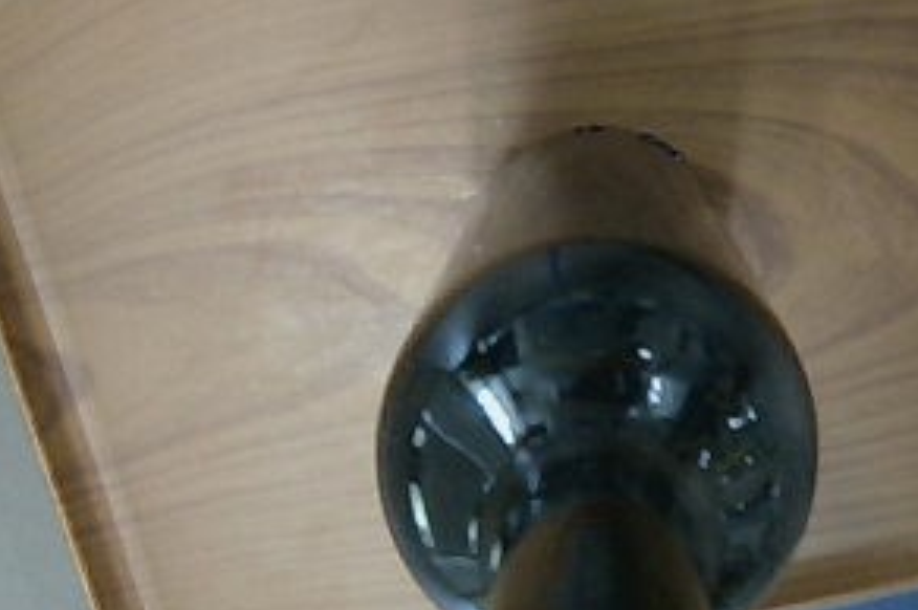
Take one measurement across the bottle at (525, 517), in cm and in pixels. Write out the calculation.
True size ≈ 6.4 cm
Edges: (380, 480), (770, 580)
Apparent size = sqrt((770 - 380)^2 + (580 - 480)^2) = 403 px
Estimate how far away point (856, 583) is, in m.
0.418
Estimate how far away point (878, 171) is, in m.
0.386
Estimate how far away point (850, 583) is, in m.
0.418
